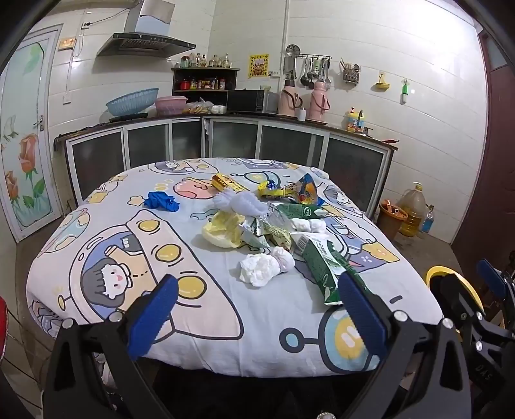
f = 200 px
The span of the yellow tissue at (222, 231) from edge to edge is 67 mm.
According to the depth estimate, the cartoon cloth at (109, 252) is 278 mm from the camera.
